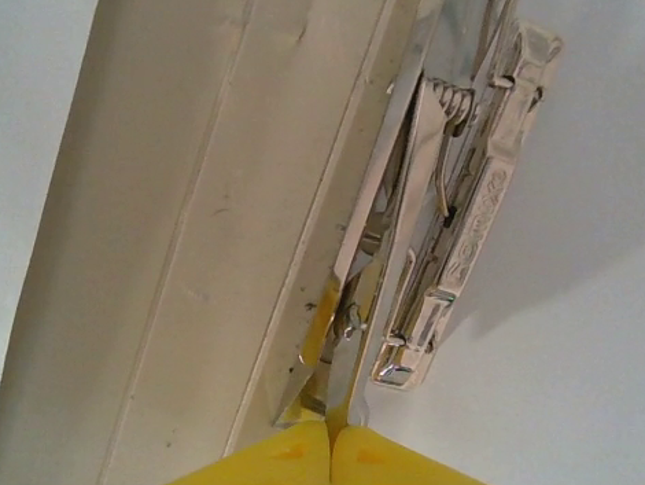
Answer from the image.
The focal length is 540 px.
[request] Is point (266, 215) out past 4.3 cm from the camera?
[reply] yes
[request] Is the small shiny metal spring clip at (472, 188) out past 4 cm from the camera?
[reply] yes
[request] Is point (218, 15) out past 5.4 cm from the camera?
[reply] yes
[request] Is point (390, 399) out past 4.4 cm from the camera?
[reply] yes
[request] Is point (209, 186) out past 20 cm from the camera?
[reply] no
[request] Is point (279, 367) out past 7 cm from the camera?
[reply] yes
